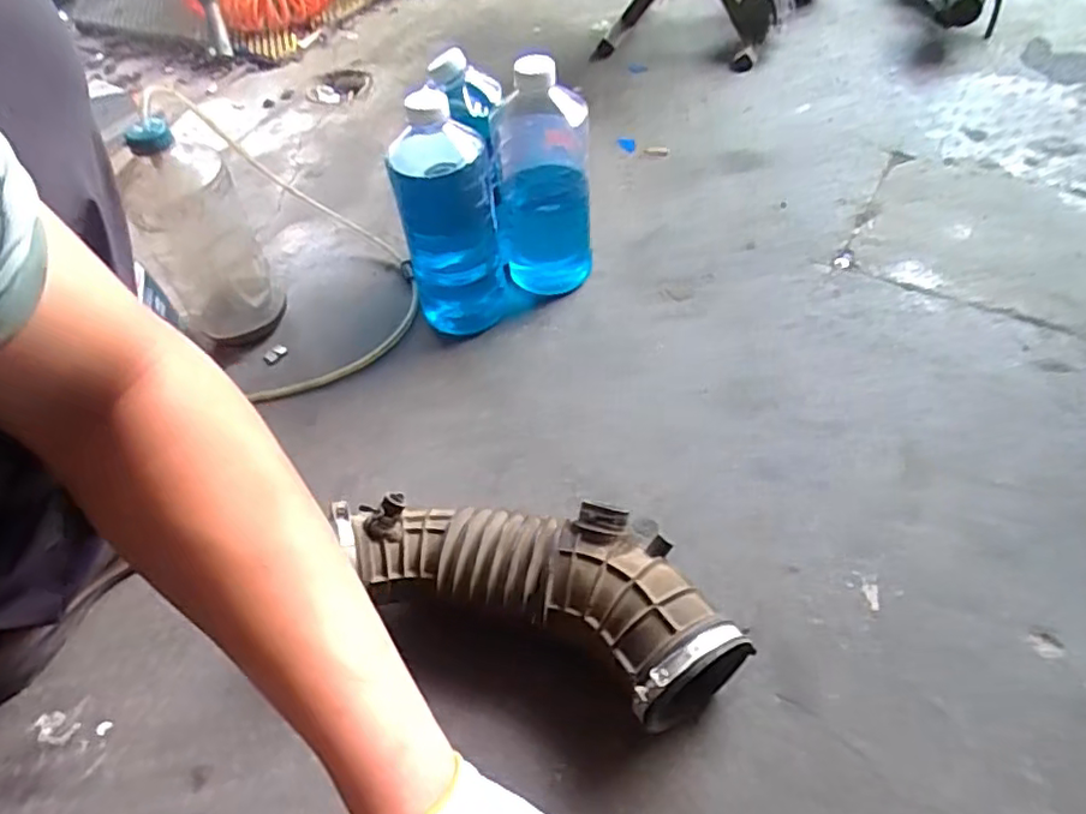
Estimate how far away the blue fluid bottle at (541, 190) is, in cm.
75.9
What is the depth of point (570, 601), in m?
0.50
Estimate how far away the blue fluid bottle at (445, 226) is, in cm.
72.8
